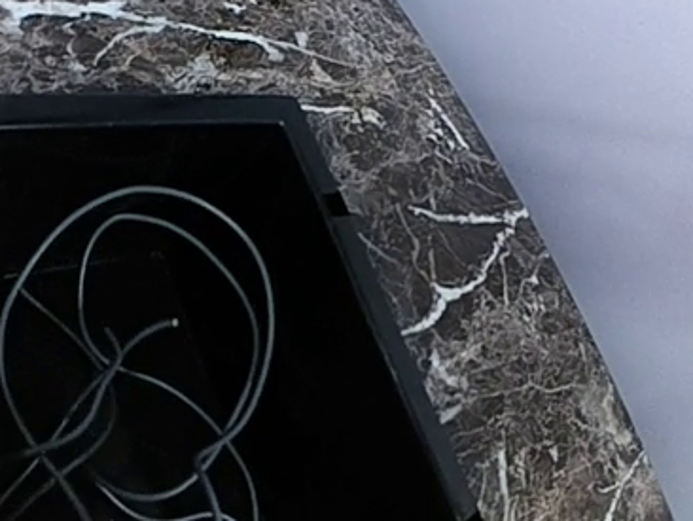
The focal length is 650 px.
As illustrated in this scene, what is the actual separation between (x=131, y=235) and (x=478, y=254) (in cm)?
20.8

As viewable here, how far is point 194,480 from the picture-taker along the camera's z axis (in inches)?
7.35

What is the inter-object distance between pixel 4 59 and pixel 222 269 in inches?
4.77

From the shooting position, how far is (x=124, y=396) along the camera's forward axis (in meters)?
0.185

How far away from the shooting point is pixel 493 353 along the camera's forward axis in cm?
31.9

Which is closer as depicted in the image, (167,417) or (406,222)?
(167,417)

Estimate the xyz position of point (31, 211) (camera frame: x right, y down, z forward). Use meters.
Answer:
(-0.077, -0.012, 0.147)

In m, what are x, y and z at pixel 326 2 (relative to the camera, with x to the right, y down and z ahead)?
(-0.010, -0.154, 0.369)

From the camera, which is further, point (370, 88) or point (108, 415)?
point (370, 88)

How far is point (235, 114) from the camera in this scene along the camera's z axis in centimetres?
15.8

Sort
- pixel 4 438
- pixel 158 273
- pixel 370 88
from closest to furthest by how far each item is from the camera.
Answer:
pixel 4 438, pixel 158 273, pixel 370 88

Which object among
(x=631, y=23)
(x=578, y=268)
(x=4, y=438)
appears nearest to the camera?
(x=4, y=438)

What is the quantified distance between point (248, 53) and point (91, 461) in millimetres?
207

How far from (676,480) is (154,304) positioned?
16.73 inches

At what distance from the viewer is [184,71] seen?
0.877ft

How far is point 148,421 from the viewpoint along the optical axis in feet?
0.612

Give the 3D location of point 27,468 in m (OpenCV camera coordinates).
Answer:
(-0.086, 0.057, 0.156)

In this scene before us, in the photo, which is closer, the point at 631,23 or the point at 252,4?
the point at 252,4

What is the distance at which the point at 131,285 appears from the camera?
203mm

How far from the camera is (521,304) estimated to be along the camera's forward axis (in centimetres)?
35.5

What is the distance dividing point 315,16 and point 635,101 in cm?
22.9

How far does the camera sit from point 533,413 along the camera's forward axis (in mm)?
319

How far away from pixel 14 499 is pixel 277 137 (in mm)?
121
